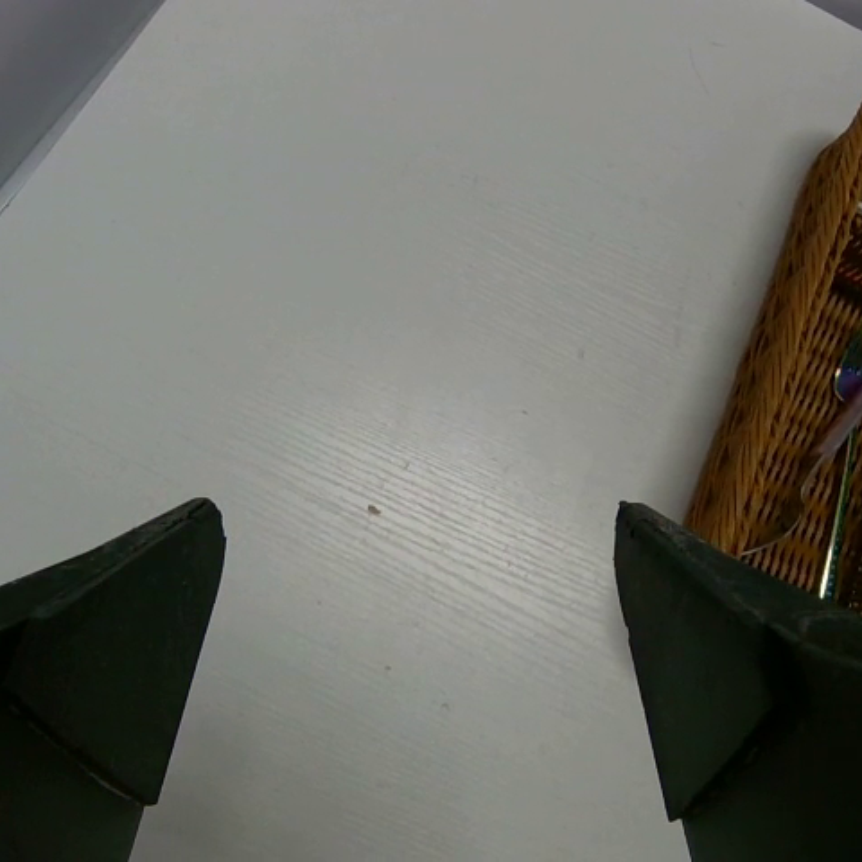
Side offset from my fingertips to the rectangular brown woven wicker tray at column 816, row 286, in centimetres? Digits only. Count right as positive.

20.8

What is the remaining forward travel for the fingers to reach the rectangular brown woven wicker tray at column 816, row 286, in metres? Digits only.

0.225

